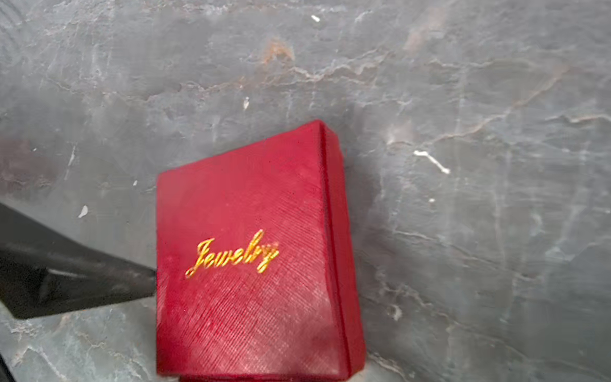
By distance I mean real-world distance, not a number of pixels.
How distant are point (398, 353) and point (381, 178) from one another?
2.59 inches

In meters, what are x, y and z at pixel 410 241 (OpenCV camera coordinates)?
(0.041, 0.019, 0.140)

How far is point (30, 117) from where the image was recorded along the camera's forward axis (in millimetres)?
302

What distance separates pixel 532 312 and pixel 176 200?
0.142 m

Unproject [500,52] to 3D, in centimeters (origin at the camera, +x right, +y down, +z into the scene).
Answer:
(7.3, -4.8, 14.0)

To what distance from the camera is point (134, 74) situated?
0.242 metres

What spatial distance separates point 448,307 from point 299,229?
2.44 inches

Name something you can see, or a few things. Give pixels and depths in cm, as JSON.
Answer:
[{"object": "closed jewelry box", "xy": [250, 264], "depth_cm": 12.8}]

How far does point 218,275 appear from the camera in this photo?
0.133m

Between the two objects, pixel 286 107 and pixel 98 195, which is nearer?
pixel 286 107

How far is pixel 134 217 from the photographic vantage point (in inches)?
8.51

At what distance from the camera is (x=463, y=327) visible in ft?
0.413

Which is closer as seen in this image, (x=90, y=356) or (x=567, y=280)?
(x=567, y=280)

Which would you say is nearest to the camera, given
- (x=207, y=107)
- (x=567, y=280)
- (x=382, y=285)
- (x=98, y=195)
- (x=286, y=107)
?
(x=567, y=280)

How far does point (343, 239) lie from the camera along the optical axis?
128 millimetres

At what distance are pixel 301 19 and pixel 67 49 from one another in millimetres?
228

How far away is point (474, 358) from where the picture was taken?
0.402 ft

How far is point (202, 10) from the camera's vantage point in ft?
0.726
